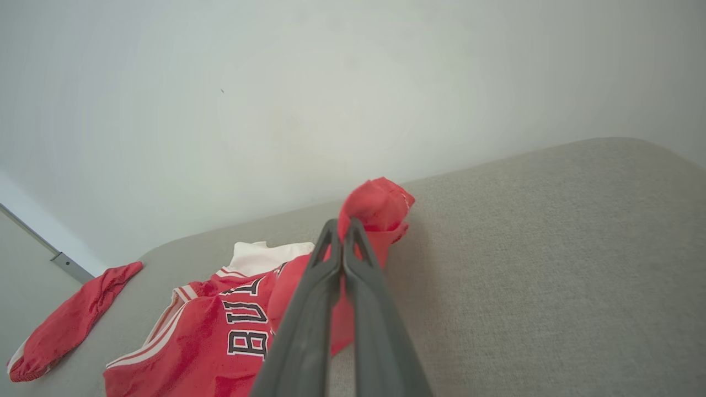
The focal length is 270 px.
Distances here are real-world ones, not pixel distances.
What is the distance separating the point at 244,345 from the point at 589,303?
33.1 cm

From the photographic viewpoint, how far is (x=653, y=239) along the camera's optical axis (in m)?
0.242

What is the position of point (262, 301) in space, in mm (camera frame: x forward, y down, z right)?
(296, 115, -98)

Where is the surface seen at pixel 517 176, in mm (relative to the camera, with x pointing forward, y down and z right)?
(385, -30, 239)

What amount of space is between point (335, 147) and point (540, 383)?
52.4 centimetres

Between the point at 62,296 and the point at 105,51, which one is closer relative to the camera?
the point at 105,51

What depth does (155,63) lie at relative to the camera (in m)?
0.573

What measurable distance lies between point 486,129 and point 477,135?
0.020 meters

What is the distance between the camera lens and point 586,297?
0.223 meters

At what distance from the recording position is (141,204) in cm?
83.3

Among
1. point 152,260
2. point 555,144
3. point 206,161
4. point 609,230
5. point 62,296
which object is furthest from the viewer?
point 62,296

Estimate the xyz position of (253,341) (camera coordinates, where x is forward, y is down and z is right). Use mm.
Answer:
(284, 153, -104)

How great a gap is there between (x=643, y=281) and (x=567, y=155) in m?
0.232

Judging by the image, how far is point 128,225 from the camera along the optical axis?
905 millimetres

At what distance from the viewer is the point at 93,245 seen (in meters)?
1.011

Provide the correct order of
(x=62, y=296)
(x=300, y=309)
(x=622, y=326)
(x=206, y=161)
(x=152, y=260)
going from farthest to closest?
(x=62, y=296), (x=206, y=161), (x=152, y=260), (x=622, y=326), (x=300, y=309)

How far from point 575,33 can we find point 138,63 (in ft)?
2.813

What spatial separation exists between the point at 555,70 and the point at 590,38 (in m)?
0.066

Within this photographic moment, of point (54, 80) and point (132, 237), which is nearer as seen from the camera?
point (54, 80)

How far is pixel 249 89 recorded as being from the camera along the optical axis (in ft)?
1.879

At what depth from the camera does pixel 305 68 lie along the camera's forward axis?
531 millimetres

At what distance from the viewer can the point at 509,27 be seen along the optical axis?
0.441 m

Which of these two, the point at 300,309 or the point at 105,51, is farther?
the point at 105,51
